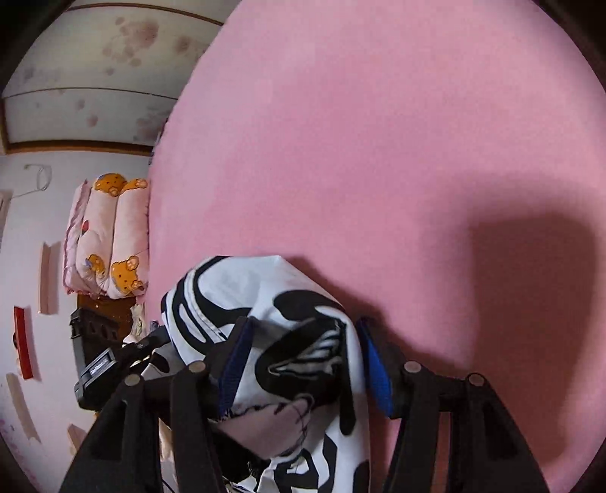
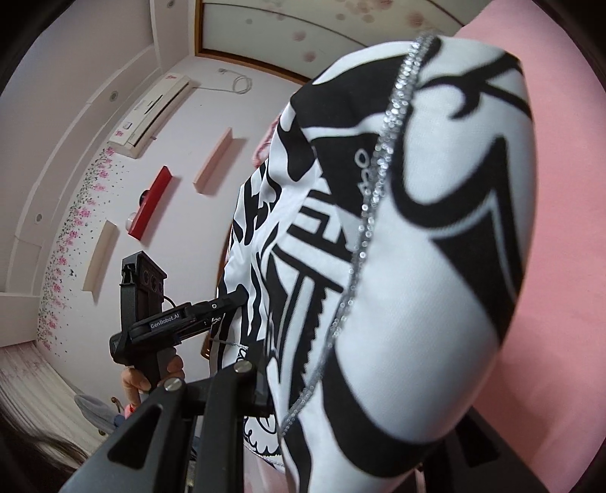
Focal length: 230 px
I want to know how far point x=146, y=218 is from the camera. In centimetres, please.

128.2 centimetres

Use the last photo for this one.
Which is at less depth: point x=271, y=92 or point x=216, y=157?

Point x=216, y=157

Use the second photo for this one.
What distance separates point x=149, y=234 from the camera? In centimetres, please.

130.2 centimetres

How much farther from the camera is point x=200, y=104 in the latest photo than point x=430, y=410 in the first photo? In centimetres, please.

144.7 centimetres

